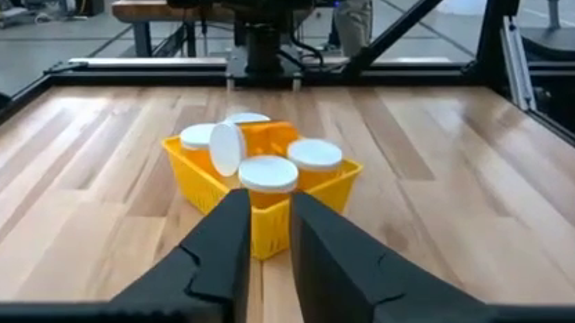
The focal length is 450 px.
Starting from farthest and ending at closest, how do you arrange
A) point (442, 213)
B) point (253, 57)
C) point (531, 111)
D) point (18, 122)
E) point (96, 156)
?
1. point (253, 57)
2. point (531, 111)
3. point (18, 122)
4. point (96, 156)
5. point (442, 213)

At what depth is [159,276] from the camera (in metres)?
0.064

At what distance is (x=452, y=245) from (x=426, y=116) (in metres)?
0.290

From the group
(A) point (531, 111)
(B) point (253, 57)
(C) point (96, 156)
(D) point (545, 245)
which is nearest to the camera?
(D) point (545, 245)

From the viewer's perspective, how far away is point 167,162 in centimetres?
49.4

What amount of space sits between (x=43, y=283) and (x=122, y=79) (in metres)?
0.486

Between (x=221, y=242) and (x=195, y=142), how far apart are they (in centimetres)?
31.4

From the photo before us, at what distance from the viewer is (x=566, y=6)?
8.216 ft

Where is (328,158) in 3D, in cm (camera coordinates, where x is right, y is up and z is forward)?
(3.1, 0.3, 36.3)

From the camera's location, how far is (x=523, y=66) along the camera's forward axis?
0.687 metres

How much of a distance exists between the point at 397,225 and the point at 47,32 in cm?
502.6

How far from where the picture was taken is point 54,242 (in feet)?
1.180

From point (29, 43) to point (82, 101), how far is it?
421.5 centimetres

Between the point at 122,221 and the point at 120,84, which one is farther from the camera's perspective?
the point at 120,84

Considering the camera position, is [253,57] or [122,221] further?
[253,57]

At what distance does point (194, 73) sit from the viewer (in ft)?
2.427

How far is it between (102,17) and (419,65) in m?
5.127

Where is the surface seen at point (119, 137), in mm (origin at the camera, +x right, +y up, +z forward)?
(-215, 31, 549)

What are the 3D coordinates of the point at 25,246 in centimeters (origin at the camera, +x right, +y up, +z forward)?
(-21.9, -7.2, 35.4)

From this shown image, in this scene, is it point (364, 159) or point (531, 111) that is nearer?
point (364, 159)

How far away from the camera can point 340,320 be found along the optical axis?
0.242ft

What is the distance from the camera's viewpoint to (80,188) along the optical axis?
437 mm

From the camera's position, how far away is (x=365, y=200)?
0.439m
